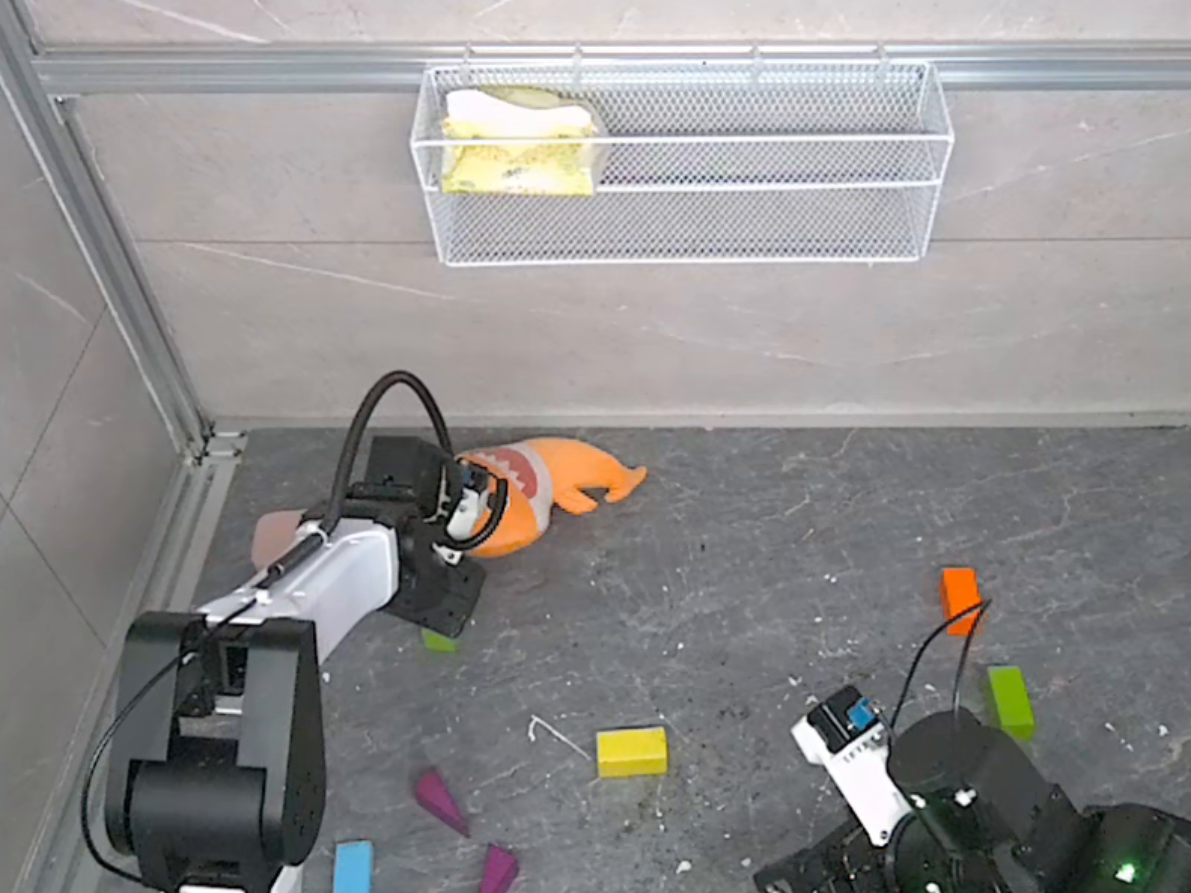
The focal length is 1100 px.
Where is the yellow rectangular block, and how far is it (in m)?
(646, 753), 0.951 m
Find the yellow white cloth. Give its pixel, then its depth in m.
(497, 140), 0.884 m
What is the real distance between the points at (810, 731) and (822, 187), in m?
0.454
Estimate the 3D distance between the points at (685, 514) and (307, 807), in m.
0.634
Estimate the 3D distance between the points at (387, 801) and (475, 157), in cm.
54.5
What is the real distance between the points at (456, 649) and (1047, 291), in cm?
69.7
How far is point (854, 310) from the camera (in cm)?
115.2
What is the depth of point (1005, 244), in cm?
109.8
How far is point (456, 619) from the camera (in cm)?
93.4
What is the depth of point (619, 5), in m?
0.910
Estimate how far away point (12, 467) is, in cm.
94.7
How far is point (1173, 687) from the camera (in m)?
1.023
